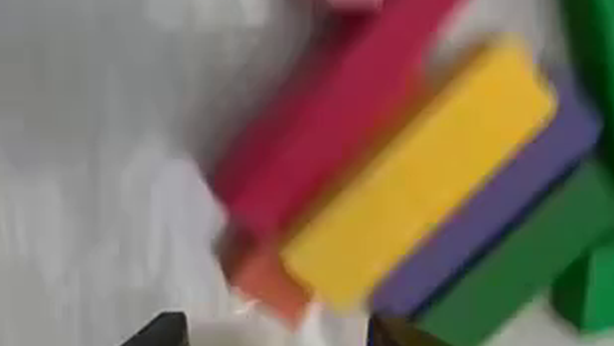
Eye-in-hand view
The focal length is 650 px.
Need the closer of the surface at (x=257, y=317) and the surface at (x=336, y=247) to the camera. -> The surface at (x=336, y=247).
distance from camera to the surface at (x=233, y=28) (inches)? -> 6.3 inches.
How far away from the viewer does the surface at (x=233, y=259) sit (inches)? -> 6.6 inches.
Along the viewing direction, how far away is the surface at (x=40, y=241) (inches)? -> 6.2 inches.
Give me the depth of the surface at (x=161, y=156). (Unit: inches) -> 6.4 inches.
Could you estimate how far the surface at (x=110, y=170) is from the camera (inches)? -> 6.2 inches.
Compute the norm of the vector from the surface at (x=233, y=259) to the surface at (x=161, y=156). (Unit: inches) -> 1.3 inches.
